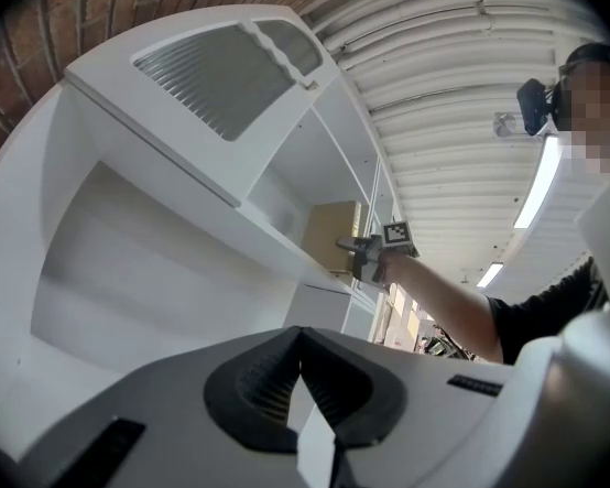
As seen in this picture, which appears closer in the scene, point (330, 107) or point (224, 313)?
point (224, 313)

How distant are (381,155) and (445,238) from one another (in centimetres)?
204.3

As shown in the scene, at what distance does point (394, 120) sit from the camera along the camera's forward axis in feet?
4.20

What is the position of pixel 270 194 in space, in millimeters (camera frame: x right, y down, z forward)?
(-117, -170, 547)

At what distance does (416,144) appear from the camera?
4.594 ft

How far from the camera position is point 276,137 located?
0.24m

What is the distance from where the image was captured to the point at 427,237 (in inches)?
101.93

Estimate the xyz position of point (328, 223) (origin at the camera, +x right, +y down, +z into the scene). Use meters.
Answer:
(0.076, -0.067, 0.526)

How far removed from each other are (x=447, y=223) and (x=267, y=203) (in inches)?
110.04

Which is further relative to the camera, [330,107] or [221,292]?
[330,107]

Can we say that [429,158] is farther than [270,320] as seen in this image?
Yes

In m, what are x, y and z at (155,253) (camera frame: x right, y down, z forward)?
(-0.386, 0.024, 0.340)

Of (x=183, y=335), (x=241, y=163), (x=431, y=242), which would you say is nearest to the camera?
(x=241, y=163)

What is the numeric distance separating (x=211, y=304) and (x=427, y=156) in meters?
2.21

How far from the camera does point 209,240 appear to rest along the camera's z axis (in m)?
0.45

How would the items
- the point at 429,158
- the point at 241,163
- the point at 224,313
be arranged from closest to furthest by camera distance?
the point at 241,163, the point at 224,313, the point at 429,158

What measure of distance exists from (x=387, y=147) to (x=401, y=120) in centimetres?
33.7

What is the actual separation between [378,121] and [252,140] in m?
1.74

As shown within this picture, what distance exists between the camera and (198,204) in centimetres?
23.9

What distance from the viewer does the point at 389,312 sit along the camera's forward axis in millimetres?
3399

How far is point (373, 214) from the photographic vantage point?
60.8 centimetres

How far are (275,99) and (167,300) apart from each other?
538mm

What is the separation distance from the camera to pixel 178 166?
15.5cm
